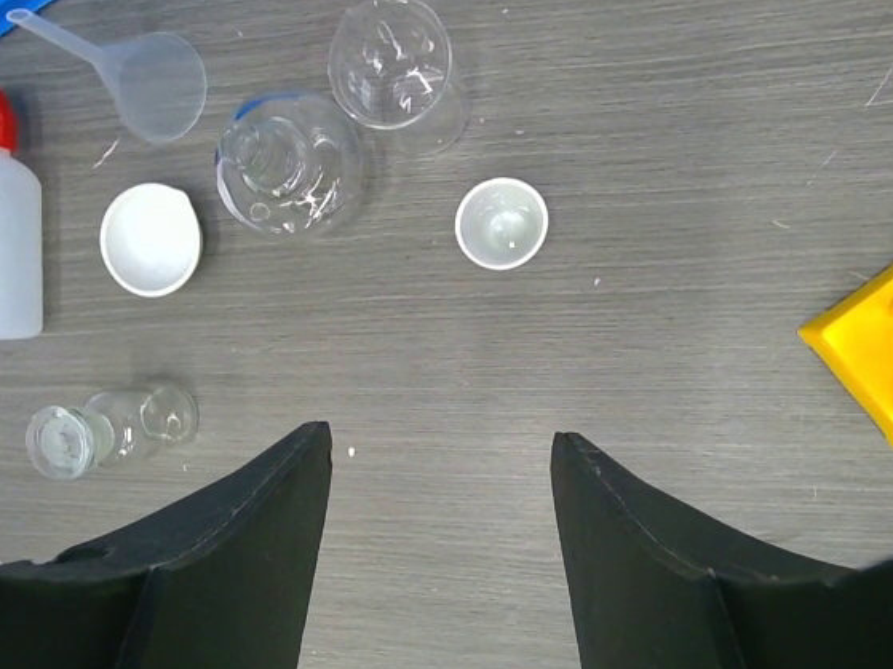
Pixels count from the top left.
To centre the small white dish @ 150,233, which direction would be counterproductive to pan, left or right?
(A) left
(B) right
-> (B)
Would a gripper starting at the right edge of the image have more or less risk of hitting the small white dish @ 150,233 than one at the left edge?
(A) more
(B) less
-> (B)
